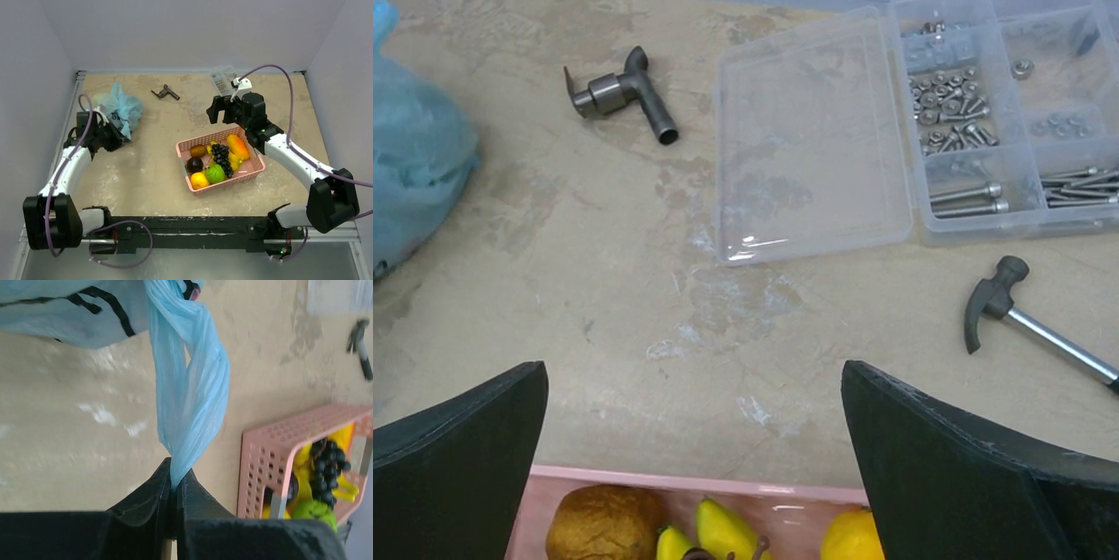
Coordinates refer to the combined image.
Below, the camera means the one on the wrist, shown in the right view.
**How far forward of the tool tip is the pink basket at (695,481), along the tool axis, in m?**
0.020 metres

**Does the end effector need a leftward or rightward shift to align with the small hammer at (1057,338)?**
right

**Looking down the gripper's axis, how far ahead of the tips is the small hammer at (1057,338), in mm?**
99 millimetres

